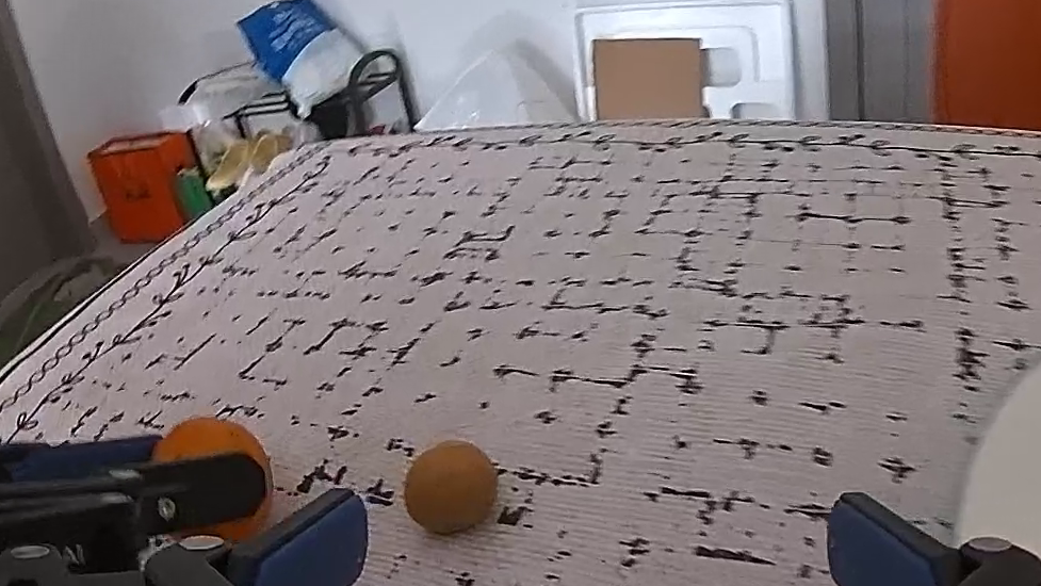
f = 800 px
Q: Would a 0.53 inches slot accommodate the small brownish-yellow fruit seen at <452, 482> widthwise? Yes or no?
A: No
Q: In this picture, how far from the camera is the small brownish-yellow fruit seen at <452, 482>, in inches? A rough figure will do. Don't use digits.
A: Eight inches
